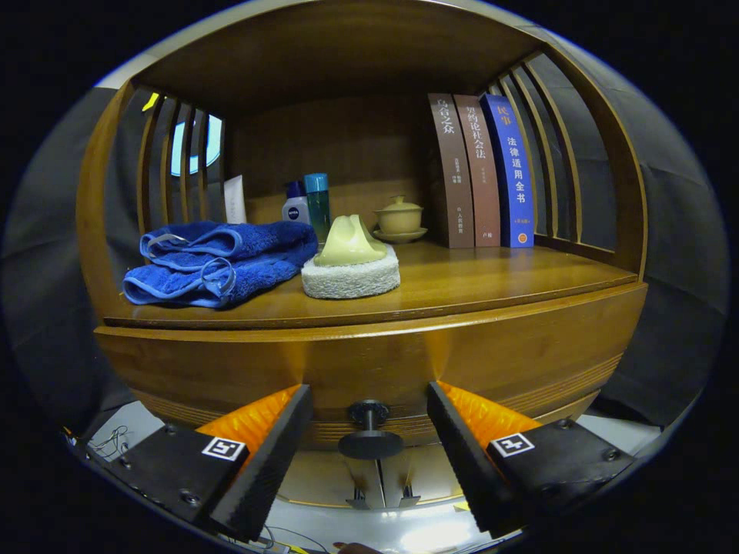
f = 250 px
| nearer the camera, the point at (393,209) or the point at (526,191) | The point at (526,191) |
| range the point at (393,209) to the point at (526,191) | 20 cm |
| the point at (551,318) depth value | 12 cm |
